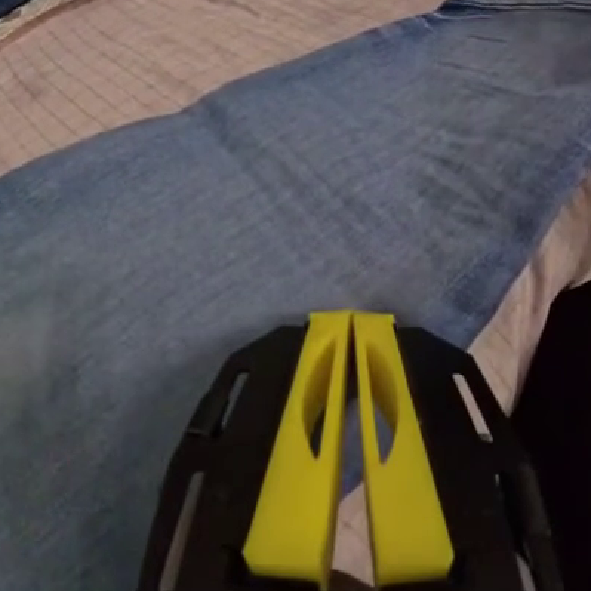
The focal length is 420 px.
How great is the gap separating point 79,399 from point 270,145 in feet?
0.763

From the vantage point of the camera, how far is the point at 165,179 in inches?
12.11

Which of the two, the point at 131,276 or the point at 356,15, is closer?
the point at 131,276

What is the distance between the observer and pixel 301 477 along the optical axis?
2.88 inches

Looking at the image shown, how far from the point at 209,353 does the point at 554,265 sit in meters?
0.276

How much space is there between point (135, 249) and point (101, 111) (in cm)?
18.9

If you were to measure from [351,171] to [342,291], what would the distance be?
10.7 centimetres

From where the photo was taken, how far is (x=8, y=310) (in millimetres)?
261

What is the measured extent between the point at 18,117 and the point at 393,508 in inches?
19.18

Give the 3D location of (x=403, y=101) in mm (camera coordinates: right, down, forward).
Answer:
(95, -179, 350)

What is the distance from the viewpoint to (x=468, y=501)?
0.065m

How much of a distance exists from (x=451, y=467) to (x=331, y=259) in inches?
8.64

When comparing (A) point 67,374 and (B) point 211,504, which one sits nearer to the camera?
(B) point 211,504

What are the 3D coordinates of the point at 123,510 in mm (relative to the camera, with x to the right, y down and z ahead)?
(-102, 121, 211)

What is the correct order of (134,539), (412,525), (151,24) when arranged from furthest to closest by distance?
(151,24) → (134,539) → (412,525)

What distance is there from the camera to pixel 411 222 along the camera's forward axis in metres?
0.294

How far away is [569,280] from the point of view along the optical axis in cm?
31.4

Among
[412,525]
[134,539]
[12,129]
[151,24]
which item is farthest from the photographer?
[151,24]

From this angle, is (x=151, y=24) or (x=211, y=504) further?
(x=151, y=24)

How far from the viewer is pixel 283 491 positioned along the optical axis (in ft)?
0.233

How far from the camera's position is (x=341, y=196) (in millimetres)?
307

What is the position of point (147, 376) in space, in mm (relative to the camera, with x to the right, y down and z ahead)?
(-91, 49, 245)

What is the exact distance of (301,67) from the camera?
366mm
